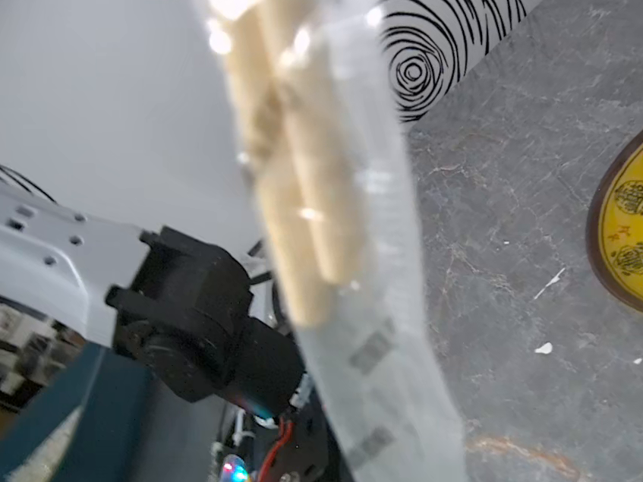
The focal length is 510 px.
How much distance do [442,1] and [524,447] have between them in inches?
19.62

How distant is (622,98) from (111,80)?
0.522 m

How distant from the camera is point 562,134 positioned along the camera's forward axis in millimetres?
371

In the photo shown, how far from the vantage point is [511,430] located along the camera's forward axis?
0.832 feet

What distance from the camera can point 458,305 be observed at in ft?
1.138

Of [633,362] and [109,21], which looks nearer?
[633,362]

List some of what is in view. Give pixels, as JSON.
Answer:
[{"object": "clear printed packaging", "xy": [393, 425]}]

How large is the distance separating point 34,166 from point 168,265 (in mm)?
379

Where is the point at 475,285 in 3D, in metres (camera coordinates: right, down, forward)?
(0.110, 0.029, 0.347)

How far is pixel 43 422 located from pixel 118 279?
56.5 cm

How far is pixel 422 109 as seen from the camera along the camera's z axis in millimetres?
646

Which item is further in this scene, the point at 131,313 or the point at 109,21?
the point at 109,21

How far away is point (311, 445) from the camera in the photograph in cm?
36.6

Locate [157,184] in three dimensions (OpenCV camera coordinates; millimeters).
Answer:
(-185, -58, 695)

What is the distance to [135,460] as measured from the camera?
61.1 cm

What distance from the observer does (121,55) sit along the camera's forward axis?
62.7 cm

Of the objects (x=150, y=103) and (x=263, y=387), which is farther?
(x=150, y=103)

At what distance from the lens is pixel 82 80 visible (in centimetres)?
63.9
